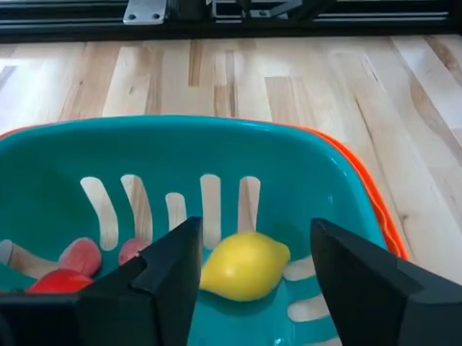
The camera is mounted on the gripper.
Q: How much do the fingers need to go left or right to get in line with the red fruit at (63, 282)? Reply in plain English.
A: The left/right displacement of the red fruit at (63, 282) relative to the tool tip is 10.3 centimetres left.
Q: Lining up with the yellow lemon at (243, 266) — what's the left/right and up/down move for the gripper? Reply in plain English.
A: In the wrist camera view, aligning the jaws with the yellow lemon at (243, 266) takes a move of 0.1 centimetres left and 6.0 centimetres down.
Q: Which vertical way does the arm shift, in its camera's picture, to aim straight at the red fruit at (63, 282)? Reply in plain English.
A: To line up on the red fruit at (63, 282), the camera view shows the gripper should go down.
Q: So how far away from us is the red fruit at (63, 282) in this picture? Reply in plain English.
A: The distance between the lens and the red fruit at (63, 282) is 17.4 centimetres.
Q: The yellow lemon at (243, 266): how far in front of the fingers, along the direction the hand points? Reply in plain English.
A: In the gripper's forward direction, the gap from the tips to the yellow lemon at (243, 266) measures 6.1 centimetres.
